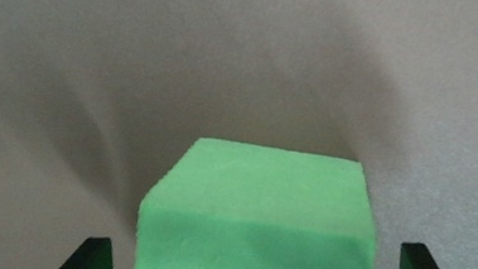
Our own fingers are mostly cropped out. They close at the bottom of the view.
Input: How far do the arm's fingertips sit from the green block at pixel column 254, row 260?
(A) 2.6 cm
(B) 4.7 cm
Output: B
